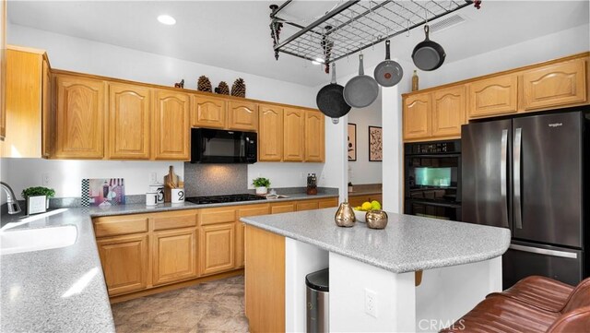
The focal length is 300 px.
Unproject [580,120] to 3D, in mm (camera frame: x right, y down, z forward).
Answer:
(2224, -359, 2350)

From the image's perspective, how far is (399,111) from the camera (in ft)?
12.3

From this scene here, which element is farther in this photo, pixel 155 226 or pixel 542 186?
pixel 155 226

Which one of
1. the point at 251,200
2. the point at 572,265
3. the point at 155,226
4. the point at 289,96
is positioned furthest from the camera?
the point at 289,96

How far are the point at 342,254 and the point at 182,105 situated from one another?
2738 mm

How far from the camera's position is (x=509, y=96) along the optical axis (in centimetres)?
291

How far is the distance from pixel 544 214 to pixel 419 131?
4.80ft

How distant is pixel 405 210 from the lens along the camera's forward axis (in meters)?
3.65

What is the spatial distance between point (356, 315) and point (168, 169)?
2.94 metres

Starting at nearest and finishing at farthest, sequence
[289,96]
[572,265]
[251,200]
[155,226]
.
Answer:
1. [572,265]
2. [155,226]
3. [251,200]
4. [289,96]

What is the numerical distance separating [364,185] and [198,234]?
3362 mm

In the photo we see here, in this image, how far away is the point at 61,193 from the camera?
9.85 feet

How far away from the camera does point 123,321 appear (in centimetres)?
251

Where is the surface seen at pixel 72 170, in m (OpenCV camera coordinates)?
(-2.27, 0.04, 3.07)

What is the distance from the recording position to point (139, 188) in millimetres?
3438

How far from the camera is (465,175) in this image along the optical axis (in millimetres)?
3014

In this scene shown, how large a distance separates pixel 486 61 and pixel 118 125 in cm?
411

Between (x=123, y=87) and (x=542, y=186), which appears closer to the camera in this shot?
(x=542, y=186)

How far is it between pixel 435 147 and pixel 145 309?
3.37 metres

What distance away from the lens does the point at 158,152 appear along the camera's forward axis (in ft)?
10.7

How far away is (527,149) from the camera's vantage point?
2.60 m

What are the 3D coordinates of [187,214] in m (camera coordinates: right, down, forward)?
(-1.14, 0.51, 3.20)

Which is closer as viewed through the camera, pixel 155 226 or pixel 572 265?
pixel 572 265
